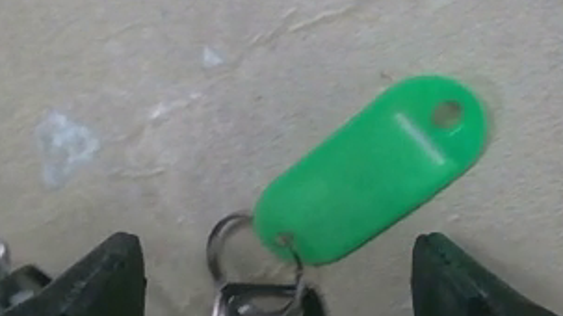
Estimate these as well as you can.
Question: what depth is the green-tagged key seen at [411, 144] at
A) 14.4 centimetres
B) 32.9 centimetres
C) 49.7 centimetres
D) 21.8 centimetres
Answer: A

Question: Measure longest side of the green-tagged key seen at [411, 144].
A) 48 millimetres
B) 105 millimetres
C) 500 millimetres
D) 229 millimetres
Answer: A

